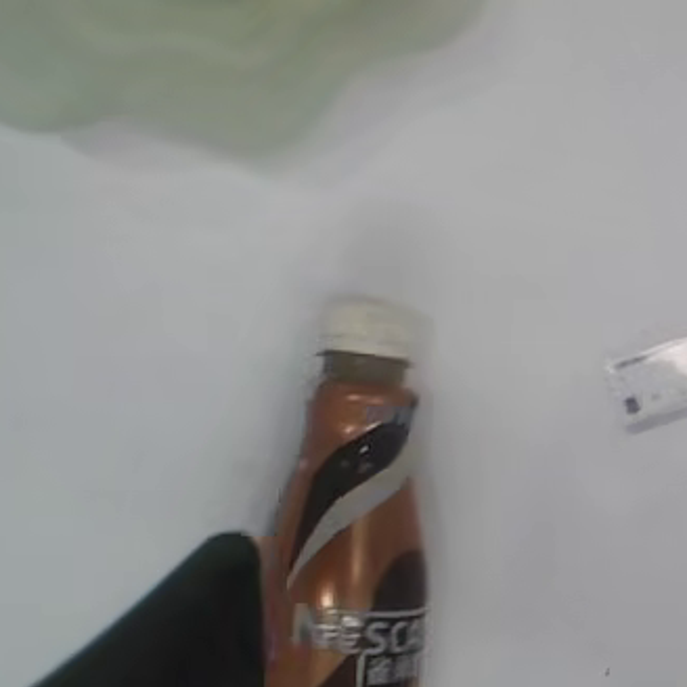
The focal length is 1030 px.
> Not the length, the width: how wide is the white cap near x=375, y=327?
0.018 m.
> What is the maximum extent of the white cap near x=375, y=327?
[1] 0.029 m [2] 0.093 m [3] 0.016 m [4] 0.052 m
[1]
